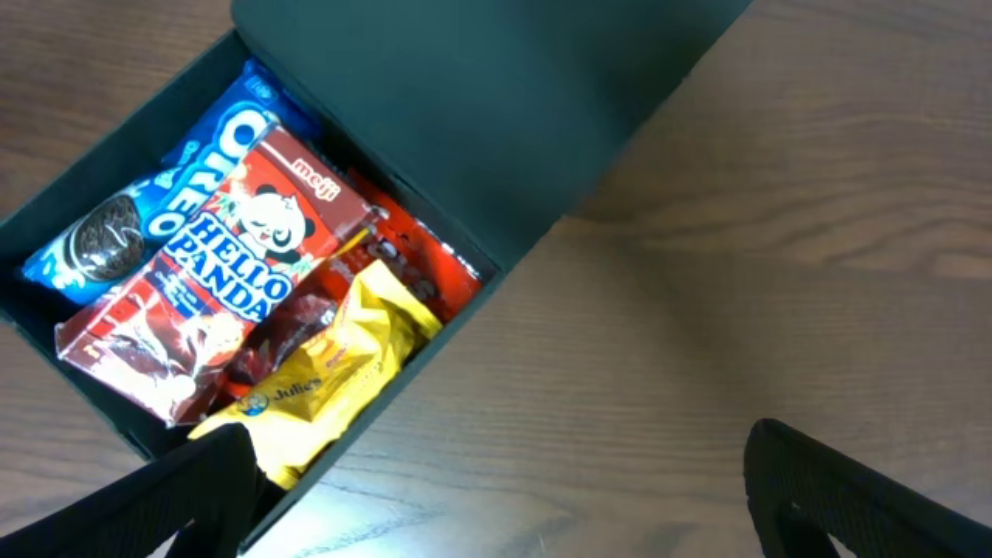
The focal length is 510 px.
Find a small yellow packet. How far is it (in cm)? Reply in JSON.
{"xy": [298, 411], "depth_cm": 23.1}
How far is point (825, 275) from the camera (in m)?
0.354
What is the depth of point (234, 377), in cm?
24.6
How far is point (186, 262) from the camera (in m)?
0.232
